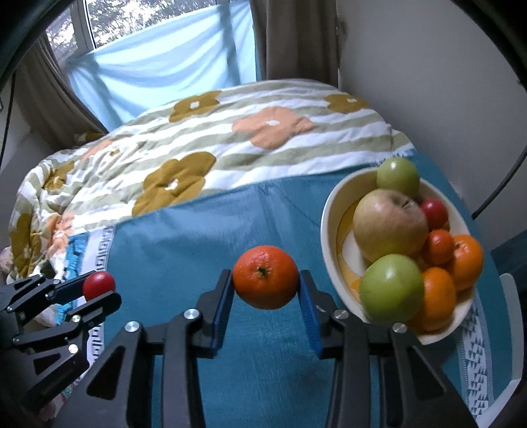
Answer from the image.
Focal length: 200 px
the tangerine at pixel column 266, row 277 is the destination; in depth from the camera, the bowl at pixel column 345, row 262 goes closer
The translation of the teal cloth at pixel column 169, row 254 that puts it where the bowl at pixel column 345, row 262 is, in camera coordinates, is 18.5 cm to the right, 0.1 cm down and 3.0 cm back.
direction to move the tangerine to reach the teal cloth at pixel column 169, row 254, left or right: left
